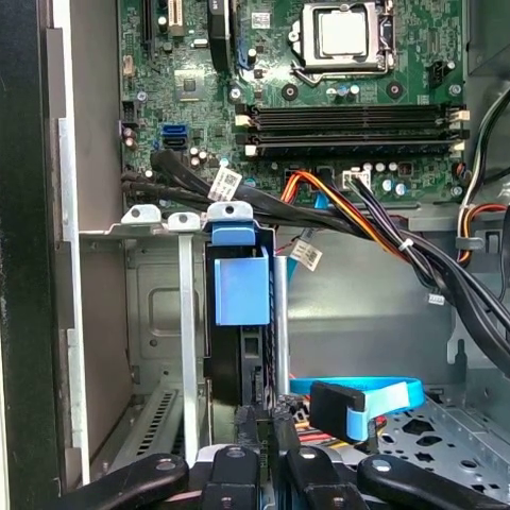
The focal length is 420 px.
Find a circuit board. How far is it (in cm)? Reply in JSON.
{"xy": [172, 84], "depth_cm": 29.8}
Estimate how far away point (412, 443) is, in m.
0.256
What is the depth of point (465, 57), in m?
0.304
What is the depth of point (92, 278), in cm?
23.9
